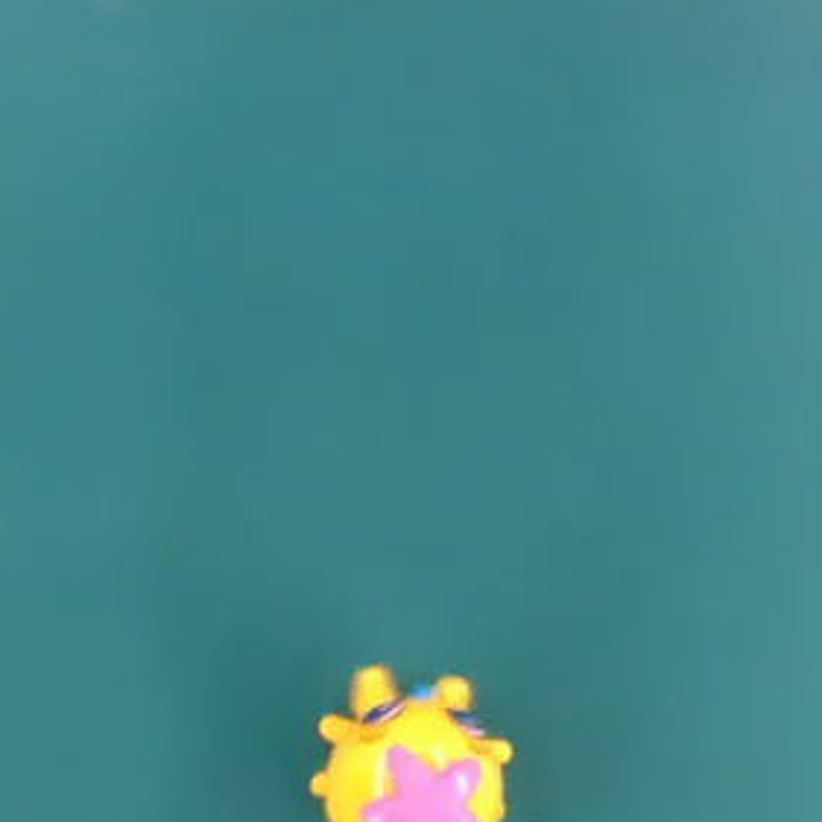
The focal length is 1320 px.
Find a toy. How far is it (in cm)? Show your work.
Position in the image: (411, 779)
Endpoints: (328, 762), (502, 783)
Size in pixels = √((502 − 328)² + (783 − 762)²) = 175 px
Physical size ≈ 5.0 cm
Distance from the camera = focal length × physical size / size in pixels = 1320 × 5.0 / 175 = 37.7 cm
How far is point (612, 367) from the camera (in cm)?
40.8
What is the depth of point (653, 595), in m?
0.40
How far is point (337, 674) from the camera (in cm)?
40.1
